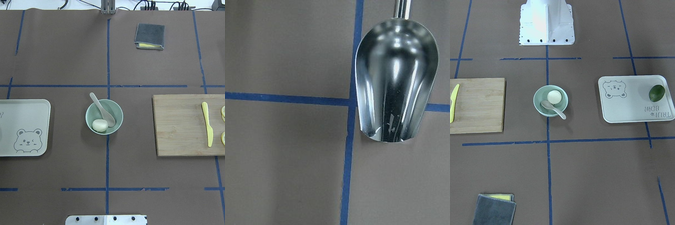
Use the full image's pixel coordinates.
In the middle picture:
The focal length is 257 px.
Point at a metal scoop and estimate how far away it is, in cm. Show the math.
Position in the image: (397, 80)
Opposite edges: (355, 71), (436, 71)
Size in pixels = 436 - 355 = 81 px
Actual size ≈ 9.6 cm
Depth = focal length · actual size / size in pixels = 257 · 9.6 / 81 = 30.5 cm
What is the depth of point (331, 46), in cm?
35.1
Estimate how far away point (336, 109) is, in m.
0.35
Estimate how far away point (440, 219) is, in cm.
34.0
